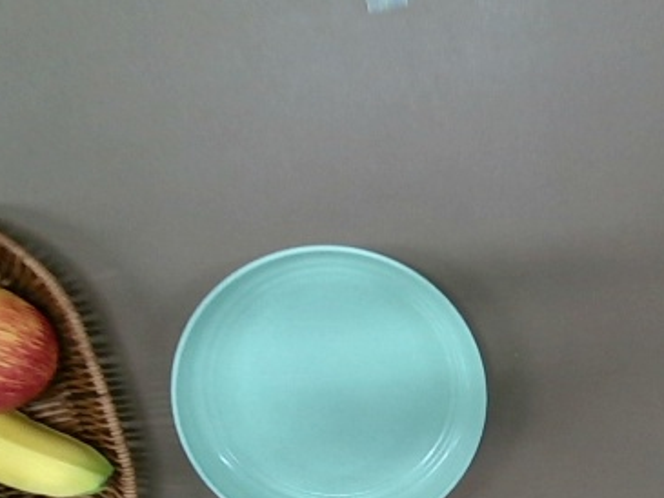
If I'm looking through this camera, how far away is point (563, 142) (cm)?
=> 42.6 cm
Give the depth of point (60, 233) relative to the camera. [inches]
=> 18.7 in
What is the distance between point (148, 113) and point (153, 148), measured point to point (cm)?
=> 2.1 cm
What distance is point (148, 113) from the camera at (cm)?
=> 45.6 cm
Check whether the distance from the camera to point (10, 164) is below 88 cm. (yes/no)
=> yes
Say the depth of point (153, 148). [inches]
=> 18.1 in
